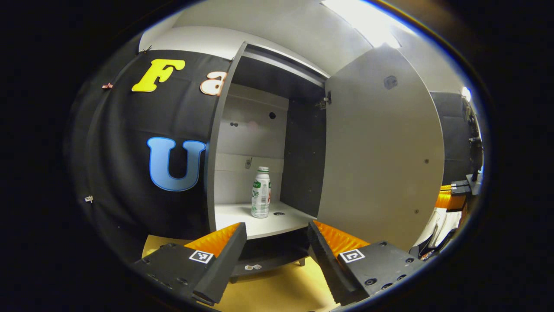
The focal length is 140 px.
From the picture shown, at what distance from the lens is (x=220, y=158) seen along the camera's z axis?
54.4 cm

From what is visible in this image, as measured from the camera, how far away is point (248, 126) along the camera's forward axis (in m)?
0.603

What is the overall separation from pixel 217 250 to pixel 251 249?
0.545 metres

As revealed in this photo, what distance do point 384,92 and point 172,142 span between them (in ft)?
2.928

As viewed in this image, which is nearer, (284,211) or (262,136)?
(284,211)

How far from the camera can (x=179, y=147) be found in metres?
0.579

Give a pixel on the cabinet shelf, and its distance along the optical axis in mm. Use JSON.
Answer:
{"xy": [259, 223], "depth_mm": 408}

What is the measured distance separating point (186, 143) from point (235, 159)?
0.979 feet

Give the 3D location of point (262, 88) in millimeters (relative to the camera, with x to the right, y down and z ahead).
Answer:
(-64, -382, 591)

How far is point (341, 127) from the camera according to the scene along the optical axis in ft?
1.338

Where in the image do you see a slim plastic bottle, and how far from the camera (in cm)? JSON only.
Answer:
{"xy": [260, 193], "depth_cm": 45.6}

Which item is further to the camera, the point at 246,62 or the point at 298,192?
the point at 298,192

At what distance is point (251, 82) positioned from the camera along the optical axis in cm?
53.1

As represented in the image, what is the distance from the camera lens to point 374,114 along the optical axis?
30.4cm

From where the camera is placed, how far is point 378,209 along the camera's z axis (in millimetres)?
272

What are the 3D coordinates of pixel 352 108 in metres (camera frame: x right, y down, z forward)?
(0.243, -0.175, 0.365)

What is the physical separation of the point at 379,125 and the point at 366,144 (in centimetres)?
7.5

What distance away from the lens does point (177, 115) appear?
0.563m

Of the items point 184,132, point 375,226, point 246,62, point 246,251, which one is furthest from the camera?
point 184,132
